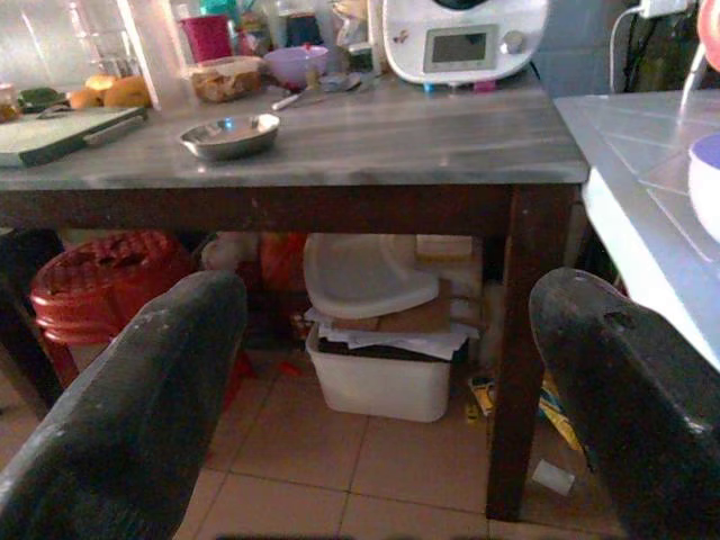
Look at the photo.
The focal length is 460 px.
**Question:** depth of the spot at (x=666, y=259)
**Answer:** The spot at (x=666, y=259) sits about 11.0 in away.

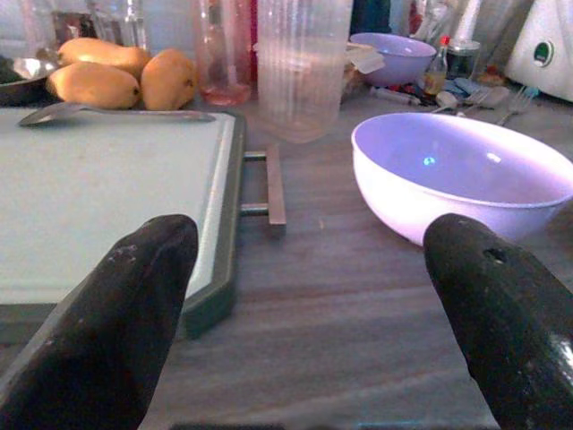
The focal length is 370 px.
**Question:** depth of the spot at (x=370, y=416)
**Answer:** The spot at (x=370, y=416) sits about 6.1 in away.

